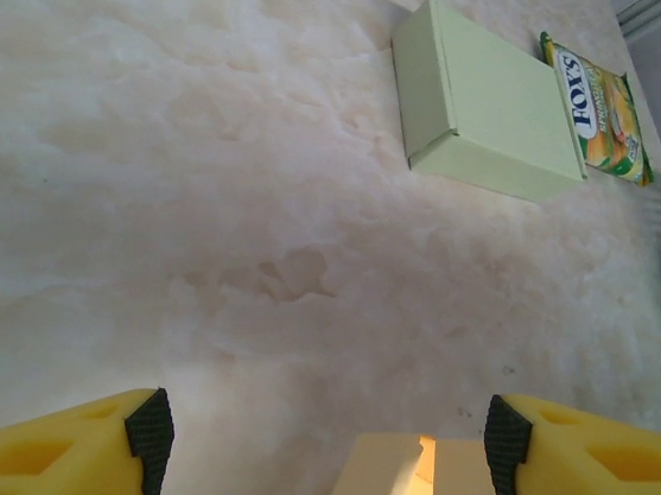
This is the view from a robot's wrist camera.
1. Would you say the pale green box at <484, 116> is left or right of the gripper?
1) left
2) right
2)
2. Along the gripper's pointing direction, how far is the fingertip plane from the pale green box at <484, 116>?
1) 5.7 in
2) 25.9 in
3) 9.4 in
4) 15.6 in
3)
